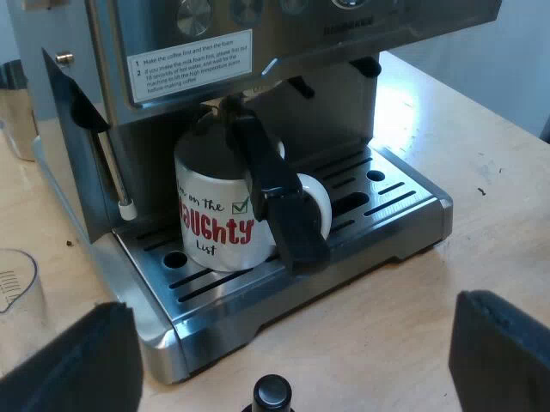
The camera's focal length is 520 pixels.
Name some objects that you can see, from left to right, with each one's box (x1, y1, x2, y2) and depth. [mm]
clear measuring cup: [0, 249, 53, 376]; 336 mm
silver espresso machine: [8, 0, 501, 383]; 249 mm
white mug: [174, 124, 332, 271]; 384 mm
black portafilter: [221, 96, 330, 274]; 277 mm

